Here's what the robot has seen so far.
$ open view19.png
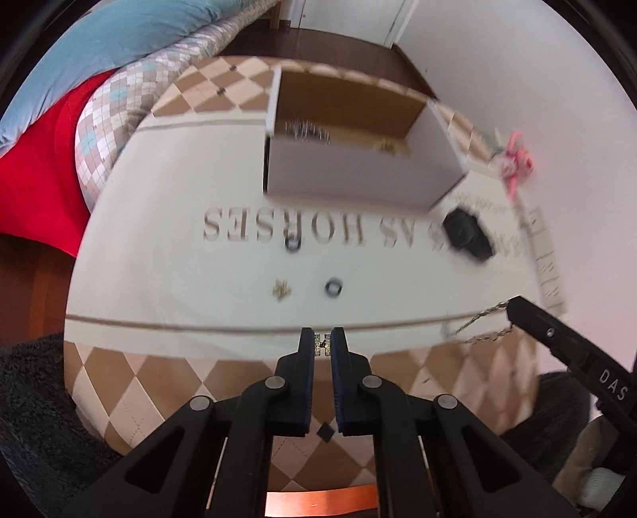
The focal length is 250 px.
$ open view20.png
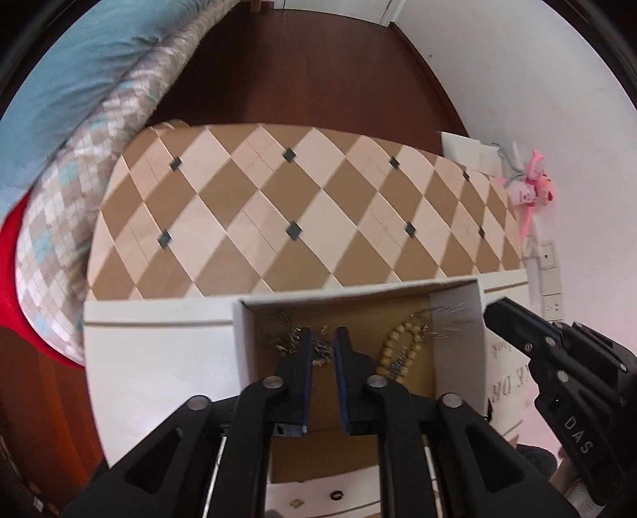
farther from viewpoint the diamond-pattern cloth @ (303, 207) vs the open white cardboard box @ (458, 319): diamond-pattern cloth
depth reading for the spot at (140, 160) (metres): 0.196
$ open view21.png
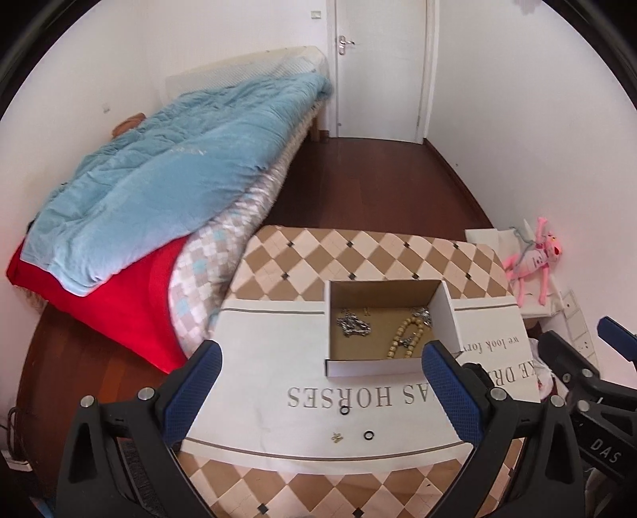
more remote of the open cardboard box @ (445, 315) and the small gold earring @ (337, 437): open cardboard box
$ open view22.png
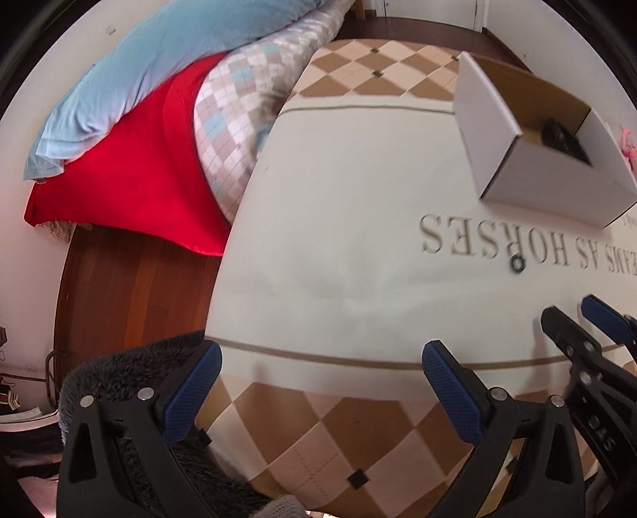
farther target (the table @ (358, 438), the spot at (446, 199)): spot at (446, 199)
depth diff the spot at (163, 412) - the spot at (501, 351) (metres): -0.067
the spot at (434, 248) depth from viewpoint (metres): 0.152
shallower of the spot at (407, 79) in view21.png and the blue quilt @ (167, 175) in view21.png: blue quilt @ (167, 175) in view21.png
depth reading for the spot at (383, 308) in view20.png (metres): 0.219
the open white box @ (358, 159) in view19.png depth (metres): 0.174
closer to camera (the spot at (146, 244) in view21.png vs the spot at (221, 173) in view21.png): spot at (146, 244) in view21.png
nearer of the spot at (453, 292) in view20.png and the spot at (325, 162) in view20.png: spot at (453, 292) in view20.png
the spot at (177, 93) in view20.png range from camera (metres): 0.711
